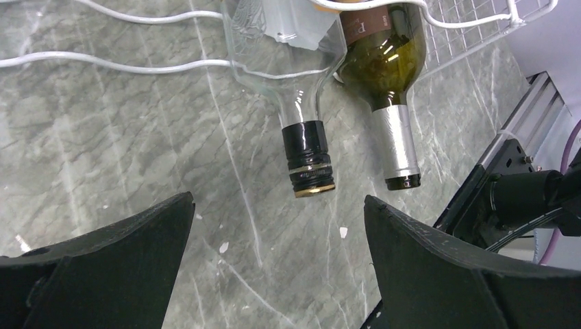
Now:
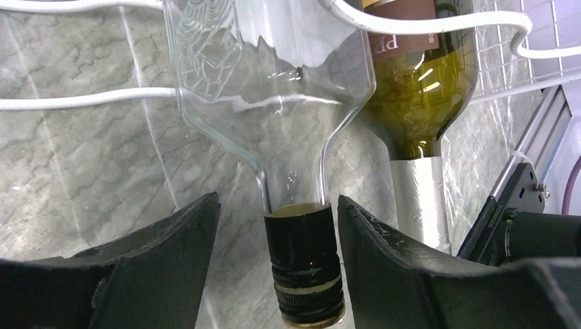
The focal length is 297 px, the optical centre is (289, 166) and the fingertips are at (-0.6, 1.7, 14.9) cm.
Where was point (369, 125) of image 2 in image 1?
[358, 92]
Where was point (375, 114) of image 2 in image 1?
[362, 83]
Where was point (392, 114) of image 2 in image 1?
[371, 80]
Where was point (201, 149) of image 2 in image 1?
[242, 104]
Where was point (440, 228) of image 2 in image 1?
[408, 154]
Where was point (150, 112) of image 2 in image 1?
[211, 80]
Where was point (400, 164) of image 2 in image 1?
[377, 112]
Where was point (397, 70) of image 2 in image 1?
[368, 48]
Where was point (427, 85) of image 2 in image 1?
[390, 56]
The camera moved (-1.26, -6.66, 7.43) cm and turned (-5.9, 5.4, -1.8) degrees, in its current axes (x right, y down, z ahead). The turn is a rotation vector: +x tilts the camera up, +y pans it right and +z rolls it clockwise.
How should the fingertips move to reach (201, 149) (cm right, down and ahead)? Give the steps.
In image 1: (242, 104)
Lens distortion: small
Corrected for the turn = (242, 104) rotated by (5.9, -5.4, 1.8) degrees = (214, 68)
Disparity in y = 68 − 149 = -81 px
Pixels from centre = 68 − 166 = -98 px
Depth = (focal length × move down − pixels from centre × move ahead) / disparity = (297 × (-6.66) − (-98) × 7.43) / (-81) = (-1978.02 − (-728.14)) / (-81) = -1249.88 / (-81) = 15.4 cm
Right of the camera = (x − centre x) × depth / focal length = (201 − 289) × 15.4 / 297 = -4.6 cm
Down from the camera = (y − centre y) × depth / focal length = (149 − 166) × 15.4 / 297 = -0.9 cm
Offset = (right, down, depth) − fingertips = (-4.6, -0.9, 15.4) − (-0.6, 1.7, 14.9) = (-4.0, -2.6, 0.5) cm
Between the fingers? no
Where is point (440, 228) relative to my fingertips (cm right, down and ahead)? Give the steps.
In image 1: (408, 154)
Lens distortion: small
Corrected for the turn = (408, 154) rotated by (5.9, -5.4, 1.8) degrees = (378, 127)
Disparity in y = 127 − 228 = -101 px
Pixels from centre = 127 − 166 = -39 px
Depth = (focal length × move down − pixels from centre × move ahead) / disparity = (297 × (-6.66) − (-39) × 7.43) / (-101) = (-1978.02 − (-289.77)) / (-101) = -1688.25 / (-101) = 16.7 cm
Right of the camera = (x − centre x) × depth / focal length = (440 − 289) × 16.7 / 297 = 8.5 cm
Down from the camera = (y − centre y) × depth / focal length = (228 − 166) × 16.7 / 297 = 3.5 cm
Offset = (right, down, depth) − fingertips = (8.5, 3.5, 16.7) − (-0.6, 1.7, 14.9) = (9.1, 1.8, 1.8) cm
Between the fingers? no
